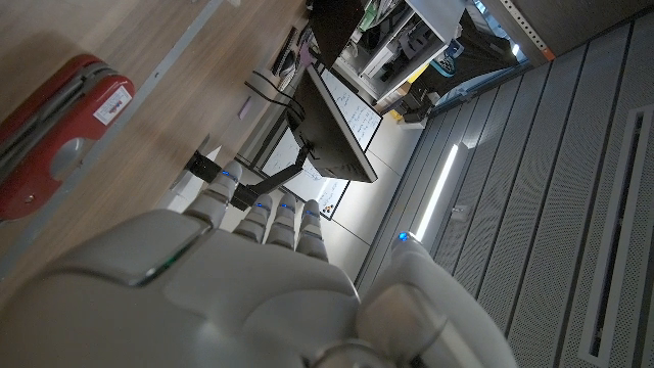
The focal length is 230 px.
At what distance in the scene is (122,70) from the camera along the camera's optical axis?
204mm

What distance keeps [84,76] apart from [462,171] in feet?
7.47

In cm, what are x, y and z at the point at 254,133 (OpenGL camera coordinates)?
(-60.3, 46.4, -202.4)

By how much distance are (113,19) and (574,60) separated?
2.52 meters

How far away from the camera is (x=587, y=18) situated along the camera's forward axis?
4.679 ft

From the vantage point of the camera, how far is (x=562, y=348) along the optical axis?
38.57 inches

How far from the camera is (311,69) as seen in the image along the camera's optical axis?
0.63m

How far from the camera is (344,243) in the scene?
7.952ft

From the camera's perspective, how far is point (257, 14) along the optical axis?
40.8 cm

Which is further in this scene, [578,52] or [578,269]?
[578,52]

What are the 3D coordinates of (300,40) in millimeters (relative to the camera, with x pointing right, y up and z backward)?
(-95, 611, -1004)

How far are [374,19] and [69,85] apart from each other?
85.66 inches

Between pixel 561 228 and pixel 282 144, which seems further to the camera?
pixel 282 144

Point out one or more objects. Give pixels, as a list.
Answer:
- multitool [51,129]

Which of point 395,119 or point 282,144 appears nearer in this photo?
point 282,144

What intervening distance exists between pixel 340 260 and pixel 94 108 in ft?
7.84

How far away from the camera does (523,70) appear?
190.9cm

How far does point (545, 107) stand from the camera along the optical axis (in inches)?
63.41
